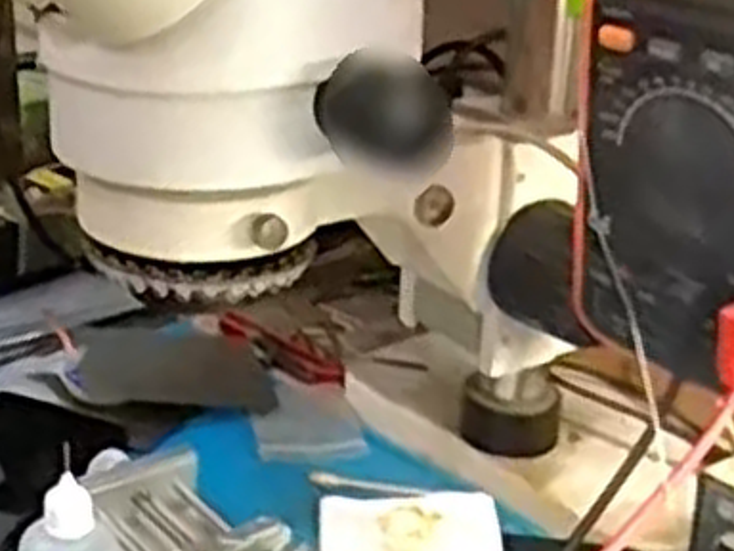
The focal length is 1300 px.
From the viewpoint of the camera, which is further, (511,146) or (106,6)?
(511,146)

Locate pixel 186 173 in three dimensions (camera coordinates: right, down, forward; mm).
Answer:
(-60, -34, 430)

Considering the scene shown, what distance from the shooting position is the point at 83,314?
725mm

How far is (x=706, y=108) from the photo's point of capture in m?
0.392

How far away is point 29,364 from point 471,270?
0.851 ft

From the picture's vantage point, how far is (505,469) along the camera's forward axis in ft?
2.007

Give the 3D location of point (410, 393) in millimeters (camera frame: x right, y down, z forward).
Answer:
(20, 58, 663)

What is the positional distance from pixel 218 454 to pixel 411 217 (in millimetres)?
169

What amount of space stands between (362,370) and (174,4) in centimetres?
32.9

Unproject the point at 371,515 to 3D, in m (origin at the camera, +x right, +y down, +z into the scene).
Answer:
(0.000, 0.102, 0.573)

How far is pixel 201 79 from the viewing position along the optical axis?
1.332ft

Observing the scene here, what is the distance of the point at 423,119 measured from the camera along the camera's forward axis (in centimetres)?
43.3

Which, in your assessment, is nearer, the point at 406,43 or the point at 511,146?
the point at 406,43

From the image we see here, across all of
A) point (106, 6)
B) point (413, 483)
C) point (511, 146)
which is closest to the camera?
point (106, 6)

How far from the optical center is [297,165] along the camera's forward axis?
43.6 cm

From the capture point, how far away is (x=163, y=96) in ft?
1.350

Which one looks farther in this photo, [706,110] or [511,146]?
[511,146]

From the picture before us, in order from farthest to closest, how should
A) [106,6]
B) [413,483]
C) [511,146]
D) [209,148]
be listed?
[413,483], [511,146], [209,148], [106,6]

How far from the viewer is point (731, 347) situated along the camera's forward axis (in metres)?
0.399

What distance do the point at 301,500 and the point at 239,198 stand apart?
0.196 metres

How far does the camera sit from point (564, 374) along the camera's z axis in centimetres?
61.5

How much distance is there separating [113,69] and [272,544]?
201mm

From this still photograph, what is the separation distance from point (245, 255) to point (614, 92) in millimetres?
131
